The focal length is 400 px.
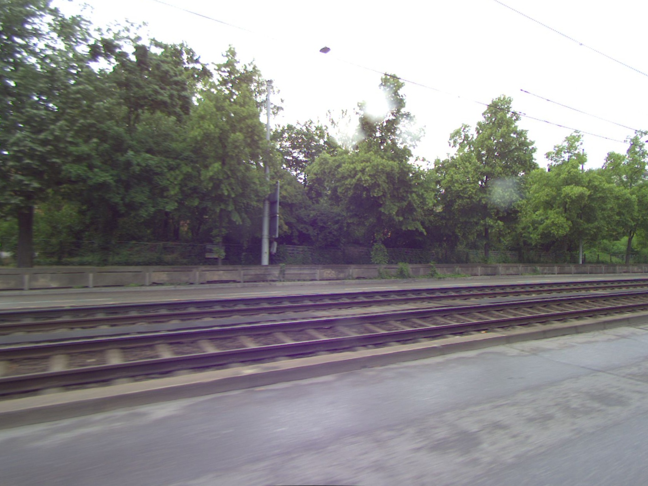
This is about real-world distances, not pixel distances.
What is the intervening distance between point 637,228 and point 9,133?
171ft

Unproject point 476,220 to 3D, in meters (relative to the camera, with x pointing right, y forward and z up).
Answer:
(11.36, 30.08, 1.60)

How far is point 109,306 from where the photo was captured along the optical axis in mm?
9025

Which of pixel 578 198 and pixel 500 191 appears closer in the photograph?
pixel 500 191

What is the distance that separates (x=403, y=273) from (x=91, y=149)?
17273mm

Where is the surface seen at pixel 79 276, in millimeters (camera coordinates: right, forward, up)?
(-9829, 15816, -1289)

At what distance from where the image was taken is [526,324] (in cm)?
704

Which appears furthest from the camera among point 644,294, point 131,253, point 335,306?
point 131,253

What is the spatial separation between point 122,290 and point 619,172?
4579 cm

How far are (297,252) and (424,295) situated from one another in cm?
1638

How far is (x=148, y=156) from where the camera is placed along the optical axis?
1654 centimetres

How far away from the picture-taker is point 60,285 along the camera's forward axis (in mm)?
15264

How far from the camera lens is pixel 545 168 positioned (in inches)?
1708

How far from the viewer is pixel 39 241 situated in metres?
22.2

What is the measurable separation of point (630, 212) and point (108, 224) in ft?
144

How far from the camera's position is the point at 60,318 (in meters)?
7.20

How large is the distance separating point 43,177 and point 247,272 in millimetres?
9203

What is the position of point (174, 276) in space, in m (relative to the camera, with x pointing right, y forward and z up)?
(-6.70, 17.71, -1.44)

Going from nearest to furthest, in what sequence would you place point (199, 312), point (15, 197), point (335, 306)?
point (199, 312)
point (335, 306)
point (15, 197)

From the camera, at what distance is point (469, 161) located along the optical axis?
29.8 m

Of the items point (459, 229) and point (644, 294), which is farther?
point (459, 229)

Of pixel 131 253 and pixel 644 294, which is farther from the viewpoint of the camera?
pixel 131 253

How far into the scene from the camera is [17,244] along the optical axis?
1724 centimetres
